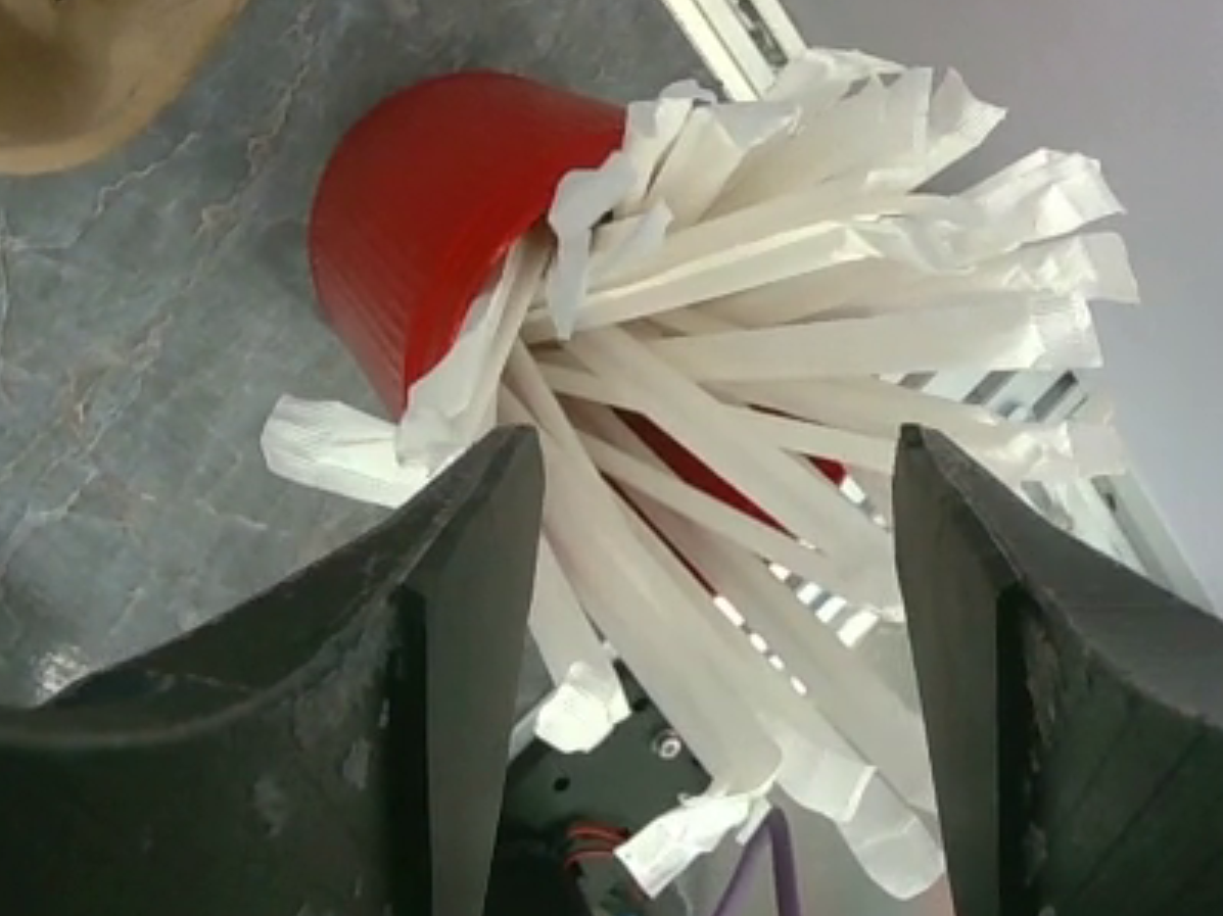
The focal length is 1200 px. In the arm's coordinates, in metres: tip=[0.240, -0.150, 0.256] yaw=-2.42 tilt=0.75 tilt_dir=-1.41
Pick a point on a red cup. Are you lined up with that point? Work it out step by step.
Red cup: at (415, 228)
Where the gripper would land if lowered vertically: (501, 287)
Offset right in the image ≈ -0.007 m
Offset up in the image ≈ 0.005 m
Image right, in the arm's axes = (cos(yaw), sin(yaw)) = (cos(-2.42), sin(-2.42)) = (-0.751, -0.661)
Image up, in the arm's axes = (-sin(yaw), cos(yaw)) = (0.661, -0.751)
Move = offset right × image right + offset up × image up = -0.007 × (-0.751, -0.661) + 0.005 × (0.661, -0.751) = (0.009, 0.001) m
Goal = tip + move = (0.240, -0.150) + (0.009, 0.001) = (0.249, -0.149) m
Distance to move = √(0.009² + 0.001²) = 0.009 m
Lined up (within 0.02 m)? 0.009 < 0.02, so yes
